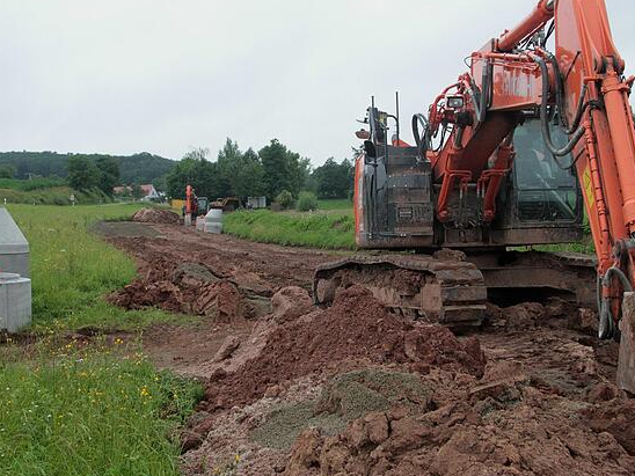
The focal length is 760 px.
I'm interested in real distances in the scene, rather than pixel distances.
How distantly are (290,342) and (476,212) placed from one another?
3490mm

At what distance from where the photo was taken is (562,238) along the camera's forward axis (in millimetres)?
9032

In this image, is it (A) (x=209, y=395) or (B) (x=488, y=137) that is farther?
(B) (x=488, y=137)

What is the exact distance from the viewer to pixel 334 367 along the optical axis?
539cm

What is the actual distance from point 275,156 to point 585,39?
7041 centimetres

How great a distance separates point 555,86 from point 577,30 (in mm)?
553

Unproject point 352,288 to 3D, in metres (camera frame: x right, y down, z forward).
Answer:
(0.34, 0.50, 7.42)

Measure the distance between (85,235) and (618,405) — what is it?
935 inches

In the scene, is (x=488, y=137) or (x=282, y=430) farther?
(x=488, y=137)

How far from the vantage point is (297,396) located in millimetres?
5028

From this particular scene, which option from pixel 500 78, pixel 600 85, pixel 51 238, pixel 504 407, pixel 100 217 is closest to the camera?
pixel 504 407

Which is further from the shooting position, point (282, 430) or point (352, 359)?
point (352, 359)

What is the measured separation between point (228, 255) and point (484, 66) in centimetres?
1559

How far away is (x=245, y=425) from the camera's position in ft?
15.7

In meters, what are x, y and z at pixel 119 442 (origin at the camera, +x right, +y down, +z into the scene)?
(-1.12, 1.16, 4.29)

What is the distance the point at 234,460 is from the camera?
4.19 m

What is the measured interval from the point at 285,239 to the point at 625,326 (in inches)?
965

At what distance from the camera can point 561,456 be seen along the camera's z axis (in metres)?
3.32

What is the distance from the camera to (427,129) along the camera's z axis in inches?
355

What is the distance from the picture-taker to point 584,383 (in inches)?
229

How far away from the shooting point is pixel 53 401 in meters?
5.09

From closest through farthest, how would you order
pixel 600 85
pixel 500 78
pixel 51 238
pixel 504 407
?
1. pixel 504 407
2. pixel 600 85
3. pixel 500 78
4. pixel 51 238

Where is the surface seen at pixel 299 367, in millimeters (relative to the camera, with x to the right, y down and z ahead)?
(-138, 997, 5853)
